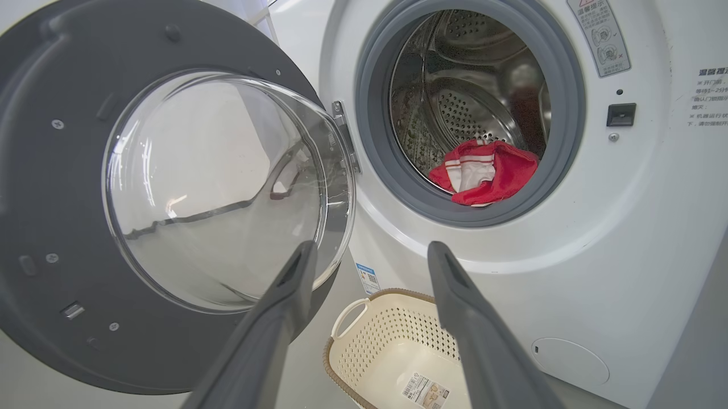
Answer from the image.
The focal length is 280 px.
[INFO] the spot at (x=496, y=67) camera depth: 0.561m.
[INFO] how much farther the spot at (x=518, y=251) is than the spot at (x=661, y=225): 0.140m.
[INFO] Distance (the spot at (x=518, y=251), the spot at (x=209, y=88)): 0.442m.
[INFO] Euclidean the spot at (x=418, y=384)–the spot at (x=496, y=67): 0.640m.
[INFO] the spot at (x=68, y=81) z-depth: 0.187m.
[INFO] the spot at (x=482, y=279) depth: 0.435m.
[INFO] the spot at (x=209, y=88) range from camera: 0.289m.
